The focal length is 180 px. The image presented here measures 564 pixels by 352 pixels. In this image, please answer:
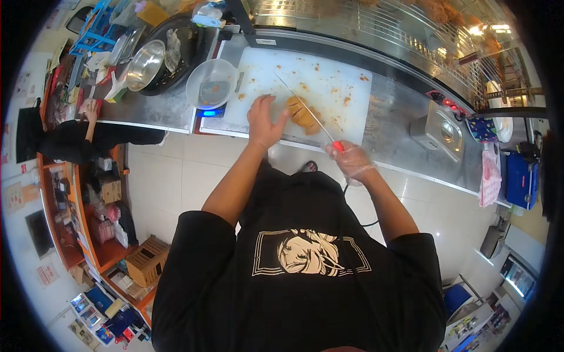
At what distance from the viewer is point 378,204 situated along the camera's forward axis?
15.04 inches

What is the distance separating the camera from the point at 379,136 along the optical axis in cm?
50.2

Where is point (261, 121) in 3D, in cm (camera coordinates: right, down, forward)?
(-4.1, -13.6, 44.5)

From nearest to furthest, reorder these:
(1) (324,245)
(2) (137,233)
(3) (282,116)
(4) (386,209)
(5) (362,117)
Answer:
(1) (324,245) < (4) (386,209) < (3) (282,116) < (5) (362,117) < (2) (137,233)

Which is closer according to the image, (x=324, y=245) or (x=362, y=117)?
(x=324, y=245)

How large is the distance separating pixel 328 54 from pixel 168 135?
1.508 m

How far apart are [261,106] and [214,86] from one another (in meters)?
0.216

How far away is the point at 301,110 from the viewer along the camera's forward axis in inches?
19.83

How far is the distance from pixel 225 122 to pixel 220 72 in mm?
179

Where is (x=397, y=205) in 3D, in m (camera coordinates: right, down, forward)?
(0.281, 0.072, 0.356)

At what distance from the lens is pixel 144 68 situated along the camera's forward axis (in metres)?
0.487

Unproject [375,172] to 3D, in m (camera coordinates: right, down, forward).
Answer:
(0.231, -0.006, 0.388)

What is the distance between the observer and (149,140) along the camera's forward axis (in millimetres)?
1259

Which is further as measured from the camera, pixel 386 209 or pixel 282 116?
pixel 282 116

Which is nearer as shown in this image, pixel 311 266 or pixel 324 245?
pixel 311 266

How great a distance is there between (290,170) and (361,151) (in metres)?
1.014

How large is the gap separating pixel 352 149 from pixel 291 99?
22.9 cm

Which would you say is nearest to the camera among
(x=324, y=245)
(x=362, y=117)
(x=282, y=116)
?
(x=324, y=245)

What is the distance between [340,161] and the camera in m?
0.424

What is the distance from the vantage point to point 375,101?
489 mm

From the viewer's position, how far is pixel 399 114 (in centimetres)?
48.0

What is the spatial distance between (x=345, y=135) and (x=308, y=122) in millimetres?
119

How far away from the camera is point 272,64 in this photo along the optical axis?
19.90 inches
